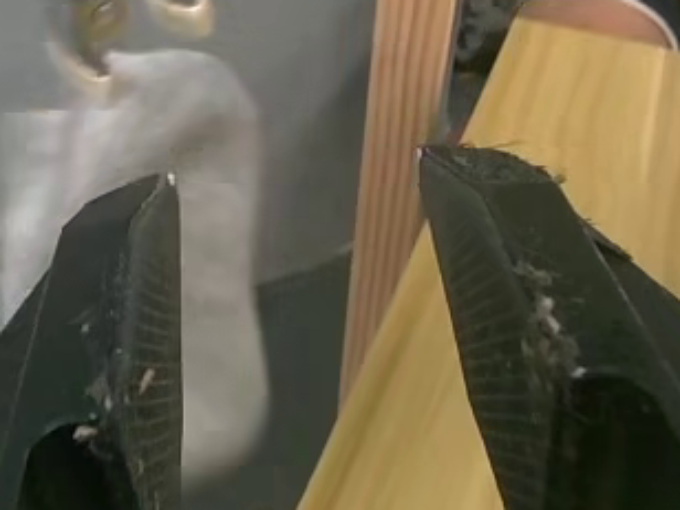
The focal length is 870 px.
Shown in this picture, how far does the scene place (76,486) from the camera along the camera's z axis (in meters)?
0.07

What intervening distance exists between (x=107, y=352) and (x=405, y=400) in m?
0.29

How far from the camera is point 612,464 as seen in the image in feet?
0.24

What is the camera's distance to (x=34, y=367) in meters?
0.07

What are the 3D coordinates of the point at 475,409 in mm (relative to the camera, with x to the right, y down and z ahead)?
(14, 15, 92)

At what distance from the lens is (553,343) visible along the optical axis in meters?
0.07

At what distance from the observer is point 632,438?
0.236 feet

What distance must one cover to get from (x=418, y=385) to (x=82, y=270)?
29.0 cm

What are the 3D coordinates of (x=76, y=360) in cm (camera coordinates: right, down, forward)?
(-2.1, 0.9, 7.0)

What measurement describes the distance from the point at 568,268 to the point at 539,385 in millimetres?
11

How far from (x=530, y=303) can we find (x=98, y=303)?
0.04m

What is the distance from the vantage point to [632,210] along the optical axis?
44.6 cm

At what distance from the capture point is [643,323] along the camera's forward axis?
0.242 feet

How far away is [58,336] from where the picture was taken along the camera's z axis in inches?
2.83

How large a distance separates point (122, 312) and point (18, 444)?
0.01m

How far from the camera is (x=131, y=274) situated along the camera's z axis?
0.08 m

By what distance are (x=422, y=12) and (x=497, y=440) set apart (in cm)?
40.9

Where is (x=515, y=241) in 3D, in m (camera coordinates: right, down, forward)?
(0.016, -0.001, 0.081)
